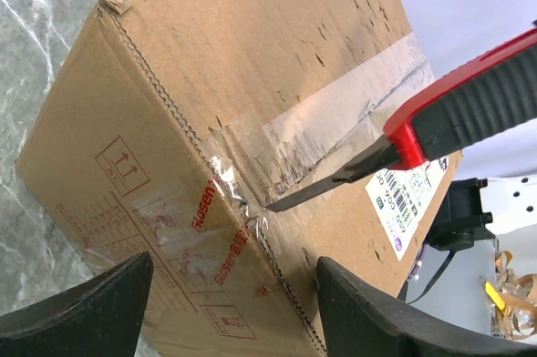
Please find the distance between the white printed shipping label located at <402, 195> and the gripper's fingertips. A rough figure will do. Tell me briefly.
Answer:
roughly 13 centimetres
Would you need to slide right to line up with the black-and-red-handled cutter located at <489, 96>?
Answer:
Yes.
